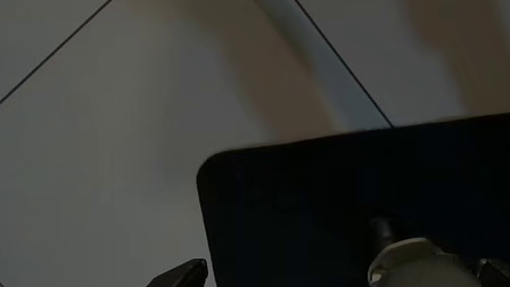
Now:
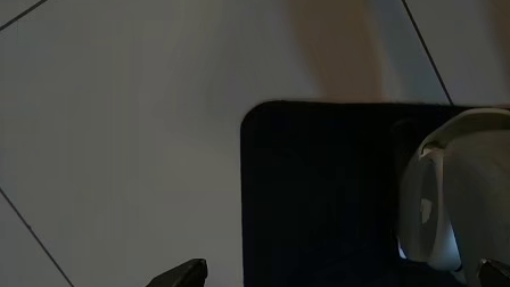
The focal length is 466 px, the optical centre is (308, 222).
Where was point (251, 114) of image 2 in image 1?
[203, 167]
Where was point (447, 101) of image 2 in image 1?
[388, 125]
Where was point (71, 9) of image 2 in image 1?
[30, 101]
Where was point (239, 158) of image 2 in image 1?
[201, 210]
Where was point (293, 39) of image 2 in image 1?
[232, 93]
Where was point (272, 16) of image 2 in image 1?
[210, 75]
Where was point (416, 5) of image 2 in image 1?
[342, 41]
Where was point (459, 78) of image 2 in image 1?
[396, 101]
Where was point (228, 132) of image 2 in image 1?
[186, 188]
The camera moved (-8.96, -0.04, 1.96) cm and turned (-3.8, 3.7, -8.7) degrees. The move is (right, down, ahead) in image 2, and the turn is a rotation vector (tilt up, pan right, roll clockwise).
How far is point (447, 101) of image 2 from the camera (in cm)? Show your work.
In image 1: (388, 125)
Lens distortion: small
Corrected for the turn = (388, 125) rotated by (3.8, -3.7, 8.7) degrees = (375, 105)
Disparity in x = 375 - 447 = -72 px
Pixels from centre = 375 - 308 = 67 px
Depth = (focal length · move right - pixels from centre · move ahead) / disparity = (466 · (-8.96) - 67 · 1.96) / (-72) = (-4175.36 - 131.32) / (-72) = -4306.68 / (-72) = 59.8 cm
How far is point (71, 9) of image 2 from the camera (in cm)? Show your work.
In image 1: (30, 101)
Lens distortion: small
Corrected for the turn = (30, 101) rotated by (3.8, -3.7, 8.7) degrees = (6, 16)
Disparity in x = 6 - 71 = -65 px
Pixels from centre = 6 - 308 = -302 px
Depth = (focal length · move right - pixels from centre · move ahead) / disparity = (466 · (-8.96) - (-302) · 1.96) / (-65) = (-4175.36 - (-591.92)) / (-65) = -3583.44 / (-65) = 55.1 cm
